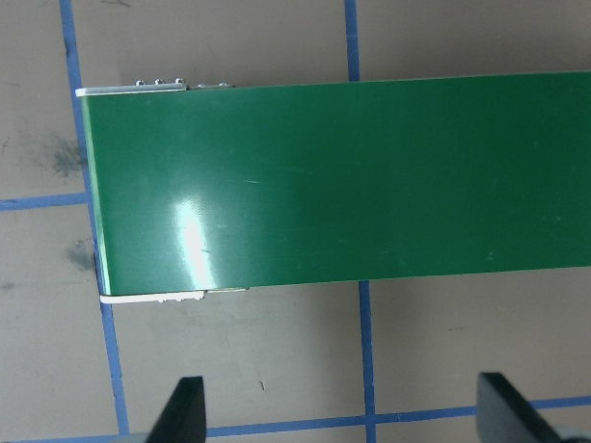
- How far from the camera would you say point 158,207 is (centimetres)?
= 33.6
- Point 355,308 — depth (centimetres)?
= 42.0
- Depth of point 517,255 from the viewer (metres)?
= 0.341
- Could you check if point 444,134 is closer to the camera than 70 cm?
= Yes
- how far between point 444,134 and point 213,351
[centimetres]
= 28.4
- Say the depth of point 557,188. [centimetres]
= 33.7
